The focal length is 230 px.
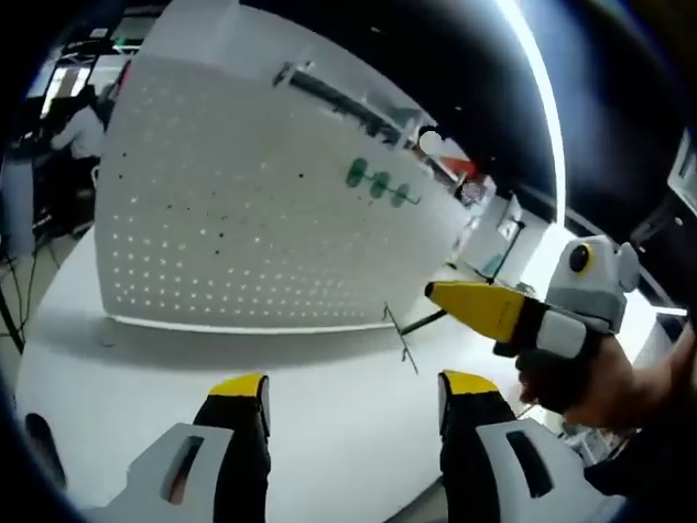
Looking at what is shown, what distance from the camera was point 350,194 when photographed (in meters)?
0.340

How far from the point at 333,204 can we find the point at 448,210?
0.958 ft

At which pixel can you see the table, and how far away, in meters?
[337,382], 0.378 meters

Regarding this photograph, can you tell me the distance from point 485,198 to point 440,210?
16.802 feet

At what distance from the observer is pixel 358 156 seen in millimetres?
310

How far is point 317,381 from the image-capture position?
36.1 cm

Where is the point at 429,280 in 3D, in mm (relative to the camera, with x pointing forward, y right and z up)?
(609, 221, -50)

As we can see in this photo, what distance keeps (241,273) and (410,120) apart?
2.898 m

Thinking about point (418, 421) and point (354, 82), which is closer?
point (418, 421)

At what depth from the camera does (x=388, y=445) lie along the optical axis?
287 millimetres

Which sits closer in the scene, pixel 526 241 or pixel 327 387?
pixel 327 387

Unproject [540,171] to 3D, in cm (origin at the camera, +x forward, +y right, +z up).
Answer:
(283.1, 332.5, 159.9)

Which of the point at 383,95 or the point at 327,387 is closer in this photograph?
the point at 327,387

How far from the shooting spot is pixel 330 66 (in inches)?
81.75

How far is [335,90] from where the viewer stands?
1890 millimetres

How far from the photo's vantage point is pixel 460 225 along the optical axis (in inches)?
21.57

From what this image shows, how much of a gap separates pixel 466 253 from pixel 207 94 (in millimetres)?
5396

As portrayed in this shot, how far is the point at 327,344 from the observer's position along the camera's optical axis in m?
0.459
